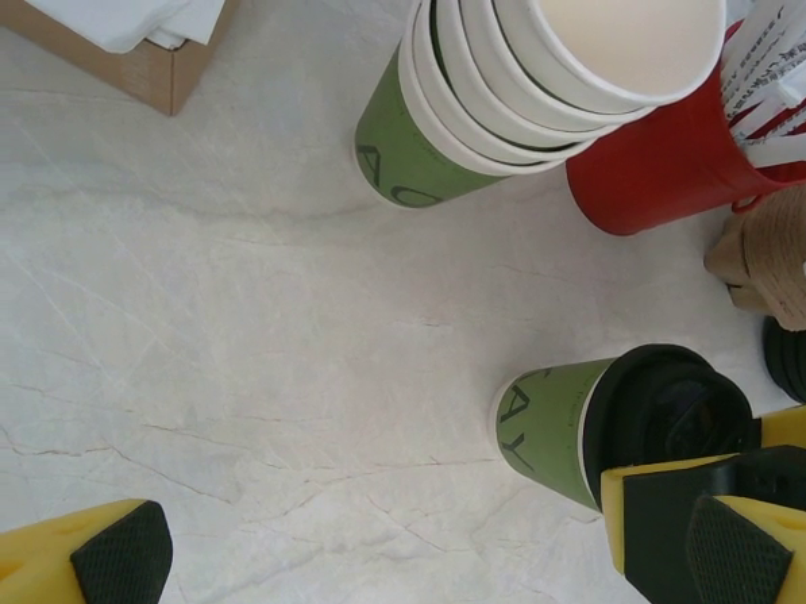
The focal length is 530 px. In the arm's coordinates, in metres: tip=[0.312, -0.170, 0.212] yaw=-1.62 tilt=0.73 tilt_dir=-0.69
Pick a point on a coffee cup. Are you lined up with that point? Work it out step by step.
Coffee cup: at (547, 419)
Where the gripper would land if lowered straight down: (244, 437)
Error right in the image ~ 0.133 m
Error up in the image ~ 0.008 m
Image right, in the arm's axes = (cos(yaw), sin(yaw)) = (cos(-1.62), sin(-1.62)) = (-0.049, -0.999)
Image up, in the arm's axes = (-sin(yaw), cos(yaw)) = (0.999, -0.049)
Move = error right * image right + error up * image up = 0.133 * (-0.049, -0.999) + 0.008 * (0.999, -0.049) = (0.001, -0.133) m
Goal = tip + move = (0.312, -0.170) + (0.001, -0.133) = (0.313, -0.303) m
Length of the move = sqrt(0.001**2 + (-0.133)**2) = 0.133 m
Lined up (within 0.02 m)? 0.133 >= 0.02, so no
